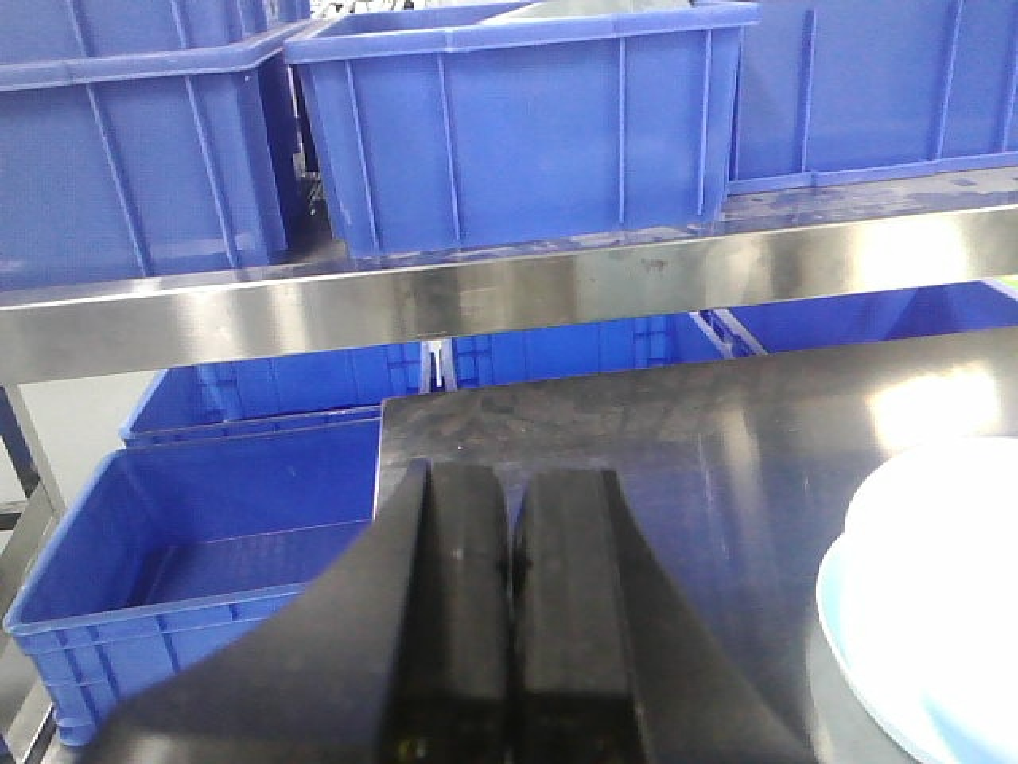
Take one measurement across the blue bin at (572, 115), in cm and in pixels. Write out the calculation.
Physical size ~ 32.5 cm
Edge pixels: (315, 140), (732, 100)
Size in the image = sqrt((732 - 315)**2 + (140 - 100)**2) = 419 px
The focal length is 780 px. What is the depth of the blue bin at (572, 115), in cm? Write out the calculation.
Distance = focal length * physical size / size in the image = 780 * 32.5 / 419 = 60.5 cm
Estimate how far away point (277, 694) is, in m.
0.062
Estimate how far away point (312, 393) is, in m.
1.432
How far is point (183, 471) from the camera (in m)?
1.120
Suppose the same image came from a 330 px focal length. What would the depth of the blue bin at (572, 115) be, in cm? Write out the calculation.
Distance = focal length * physical size / size in the image = 330 * 32.5 / 419 = 25.6 cm
